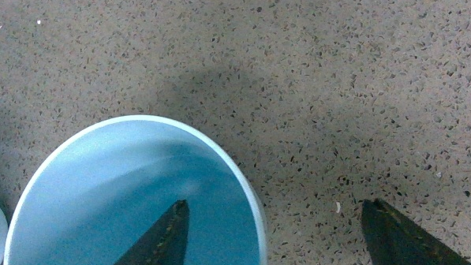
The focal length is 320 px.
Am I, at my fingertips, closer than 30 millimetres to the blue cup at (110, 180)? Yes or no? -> No
